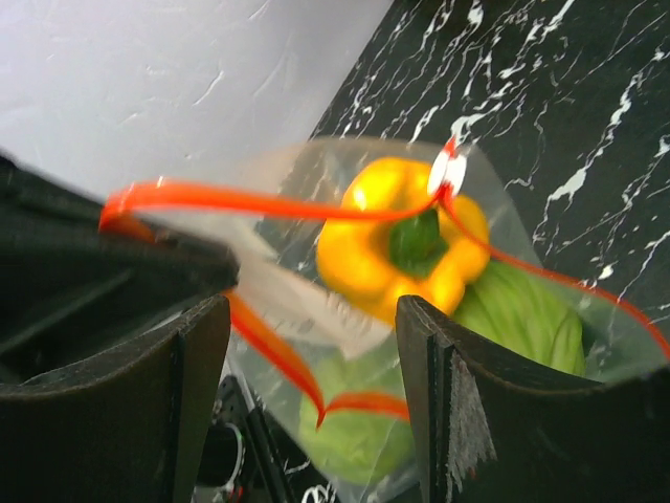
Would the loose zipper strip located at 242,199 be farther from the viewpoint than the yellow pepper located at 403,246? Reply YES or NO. NO
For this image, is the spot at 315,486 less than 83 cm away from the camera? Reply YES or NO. YES
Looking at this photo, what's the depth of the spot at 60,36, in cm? About 45.1 cm from the camera.
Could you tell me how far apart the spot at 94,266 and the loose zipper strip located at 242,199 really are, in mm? Just about 53 mm.
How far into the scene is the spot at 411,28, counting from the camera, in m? 0.496 m, roughly.
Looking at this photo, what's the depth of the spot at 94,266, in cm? It's about 13.3 cm away.
